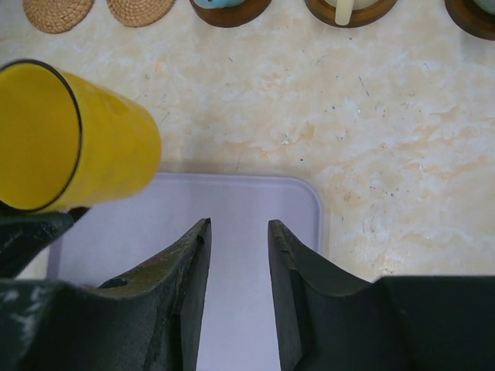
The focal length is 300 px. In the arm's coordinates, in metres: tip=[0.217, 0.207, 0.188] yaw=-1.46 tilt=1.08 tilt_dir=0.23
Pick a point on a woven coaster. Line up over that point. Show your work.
Woven coaster: at (52, 15)
Going straight down, the gripper lands at: (275, 239)
Offset right in the image ~ -0.293 m
Offset up in the image ~ 0.294 m
Image right, in the arm's axes = (cos(yaw), sin(yaw)) = (cos(-1.46), sin(-1.46)) = (0.111, -0.994)
Image up, in the arm's axes = (-sin(yaw), cos(yaw)) = (0.994, 0.111)
Move = offset right * image right + offset up * image up = -0.293 * (0.111, -0.994) + 0.294 * (0.994, 0.111) = (0.260, 0.324) m
New position = tip + move = (0.217, 0.207) + (0.260, 0.324) = (0.477, 0.531) m
Distance to move = sqrt(0.260**2 + 0.324**2) = 0.415 m
Lined up to begin with (within 0.02 m)? 0.415 >= 0.02, so no
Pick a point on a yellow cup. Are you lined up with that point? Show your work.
Yellow cup: at (81, 146)
Going straight down, the gripper lands at: (275, 239)
Offset right in the image ~ -0.084 m
Offset up in the image ~ 0.044 m
Image right, in the arm's axes = (cos(yaw), sin(yaw)) = (cos(-1.46), sin(-1.46)) = (0.111, -0.994)
Image up, in the arm's axes = (-sin(yaw), cos(yaw)) = (0.994, 0.111)
Move = offset right * image right + offset up * image up = -0.084 * (0.111, -0.994) + 0.044 * (0.994, 0.111) = (0.034, 0.088) m
New position = tip + move = (0.217, 0.207) + (0.034, 0.088) = (0.251, 0.295) m
Distance to move = sqrt(0.034**2 + 0.088**2) = 0.094 m
Lined up (within 0.02 m)? 0.094 >= 0.02, so no
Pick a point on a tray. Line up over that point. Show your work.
Tray: at (119, 233)
Going straight down, the gripper lands at: (275, 239)
Offset right in the image ~ -0.179 m
Offset up in the image ~ 0.006 m
Image right, in the arm's axes = (cos(yaw), sin(yaw)) = (cos(-1.46), sin(-1.46)) = (0.111, -0.994)
Image up, in the arm's axes = (-sin(yaw), cos(yaw)) = (0.994, 0.111)
Move = offset right * image right + offset up * image up = -0.179 * (0.111, -0.994) + 0.006 * (0.994, 0.111) = (-0.014, 0.179) m
New position = tip + move = (0.217, 0.207) + (-0.014, 0.179) = (0.203, 0.386) m
Distance to move = sqrt((-0.014)**2 + 0.179**2) = 0.180 m
Lined up to begin with (within 0.02 m)? 0.180 >= 0.02, so no
